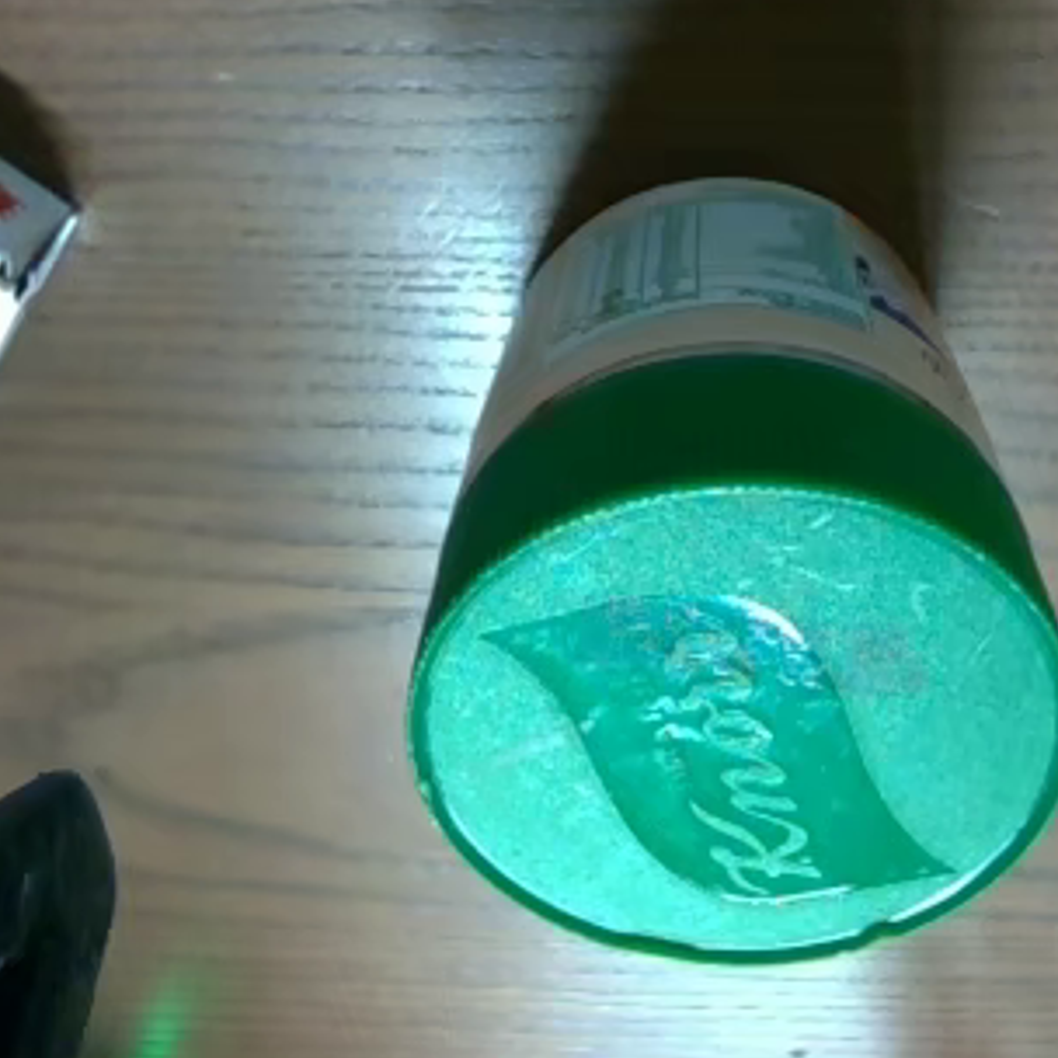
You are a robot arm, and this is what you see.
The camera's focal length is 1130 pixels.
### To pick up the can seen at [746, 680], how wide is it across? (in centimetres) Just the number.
6.0

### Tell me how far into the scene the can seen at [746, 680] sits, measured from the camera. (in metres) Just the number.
0.105

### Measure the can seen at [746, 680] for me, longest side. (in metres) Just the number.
0.093

